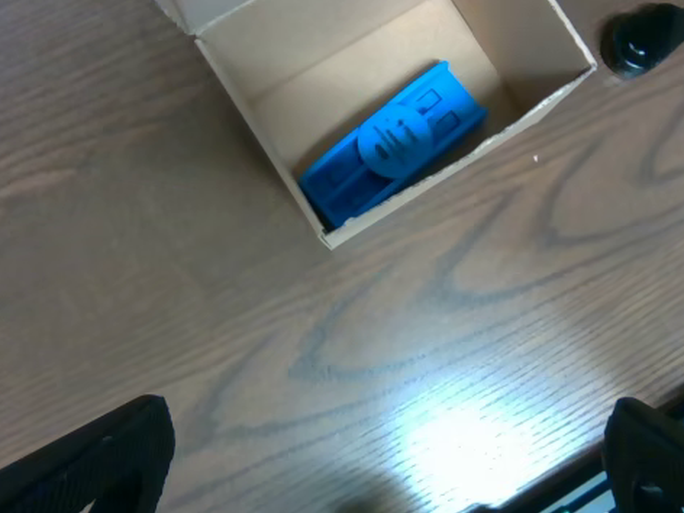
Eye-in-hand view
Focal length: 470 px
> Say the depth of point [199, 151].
14.6 inches
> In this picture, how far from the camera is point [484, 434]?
13.6 inches
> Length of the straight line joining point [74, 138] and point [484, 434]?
15.2 inches
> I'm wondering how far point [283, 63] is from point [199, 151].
3.7 inches
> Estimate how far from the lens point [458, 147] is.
14.1 inches
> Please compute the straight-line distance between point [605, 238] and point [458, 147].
5.3 inches
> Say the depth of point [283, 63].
14.3 inches
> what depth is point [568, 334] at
13.7 inches
